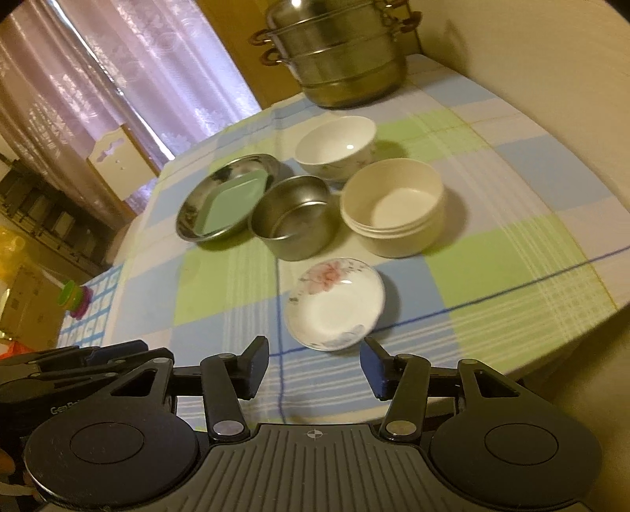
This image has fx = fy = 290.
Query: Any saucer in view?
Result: yes
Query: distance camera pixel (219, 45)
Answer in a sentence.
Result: Measured from the camera, pixel (219, 45) is 1165 mm away.
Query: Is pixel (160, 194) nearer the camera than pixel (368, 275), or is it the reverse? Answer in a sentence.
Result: Looking at pixel (160, 194) and pixel (368, 275), what sits nearer the lens is pixel (368, 275).
